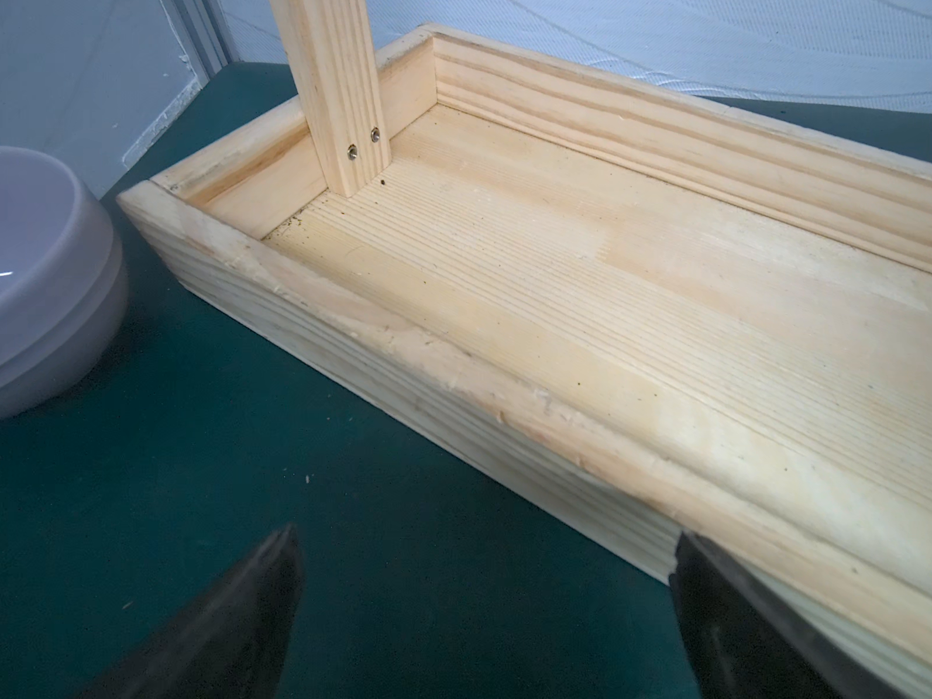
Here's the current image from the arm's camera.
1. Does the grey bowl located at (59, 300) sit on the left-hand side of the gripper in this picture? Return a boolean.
True
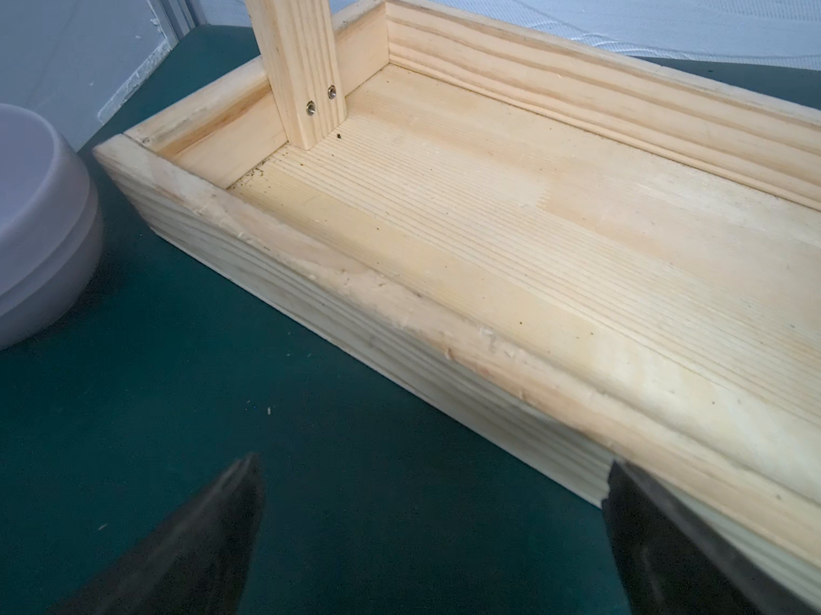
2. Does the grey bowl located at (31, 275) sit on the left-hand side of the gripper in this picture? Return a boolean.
True
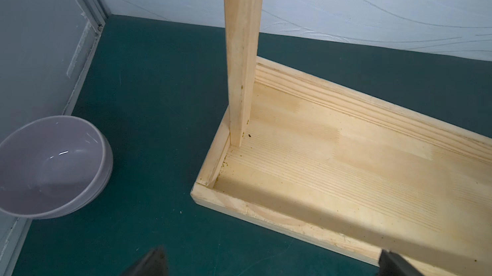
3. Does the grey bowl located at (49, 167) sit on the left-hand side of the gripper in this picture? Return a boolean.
True
